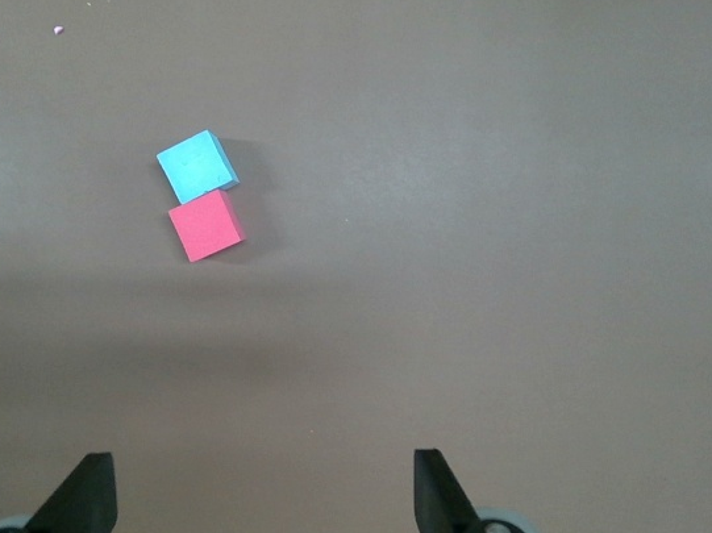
Input: Quick check: is the light blue cube at (198,167) less than 0.1 meters wide?
Output: yep
Input: Quick one: the red-pink cube at (207,224) wider than 0.03 meters?
Output: yep
Input: If the light blue cube at (198,167) marks the destination, how far should the red-pink cube at (207,224) travel left/right, up/down and forward/back as the camera sees it? (in m)
Output: left: 0.009 meters, up: 0.059 meters and back: 0.006 meters
